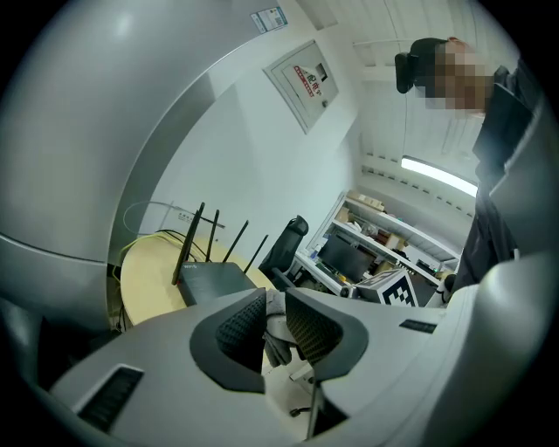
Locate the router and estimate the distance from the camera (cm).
(x=215, y=280), 35.6 centimeters
